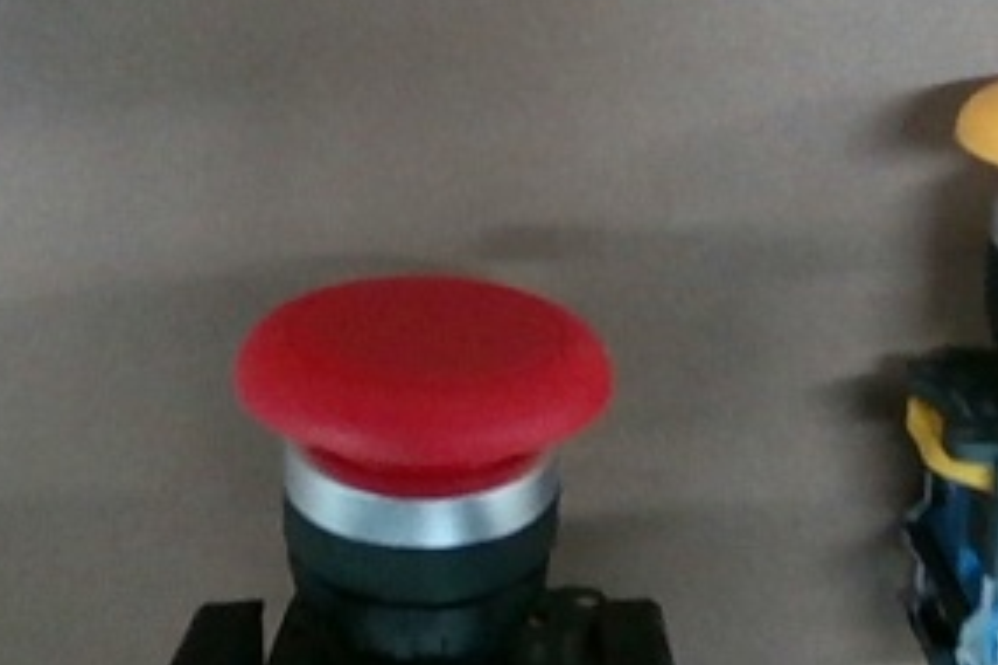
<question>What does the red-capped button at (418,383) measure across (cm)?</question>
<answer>About 3.8 centimeters, judging by the image.</answer>
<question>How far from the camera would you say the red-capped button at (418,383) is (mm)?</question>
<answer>Maybe 134 millimeters.</answer>
